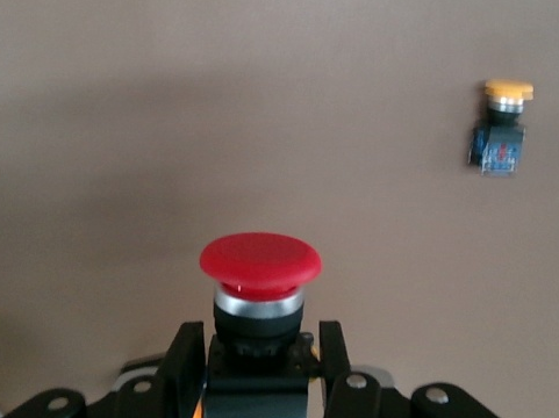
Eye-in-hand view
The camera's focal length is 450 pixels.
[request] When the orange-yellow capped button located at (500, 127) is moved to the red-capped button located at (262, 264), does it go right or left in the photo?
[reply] left
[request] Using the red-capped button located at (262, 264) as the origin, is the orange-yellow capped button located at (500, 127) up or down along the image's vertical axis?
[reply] up
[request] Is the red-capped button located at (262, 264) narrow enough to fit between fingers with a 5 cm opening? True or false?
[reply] True.
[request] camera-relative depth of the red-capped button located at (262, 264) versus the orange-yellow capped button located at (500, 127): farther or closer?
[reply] closer
